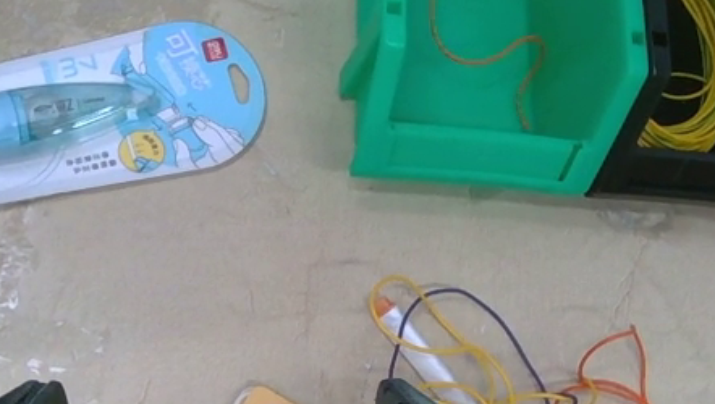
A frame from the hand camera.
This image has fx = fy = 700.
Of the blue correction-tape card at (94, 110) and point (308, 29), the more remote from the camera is point (308, 29).
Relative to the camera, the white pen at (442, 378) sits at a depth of 0.343 m.
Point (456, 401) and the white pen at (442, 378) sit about 0.013 m from each other.
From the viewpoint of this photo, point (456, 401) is 0.339 m away.
